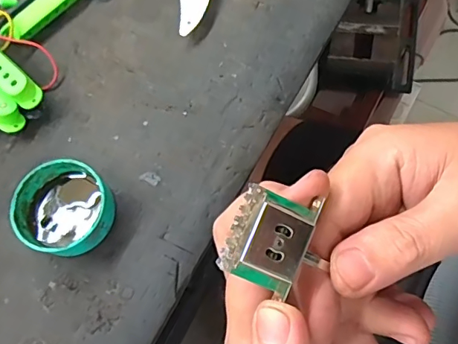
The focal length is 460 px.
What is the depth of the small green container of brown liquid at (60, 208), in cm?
31.2
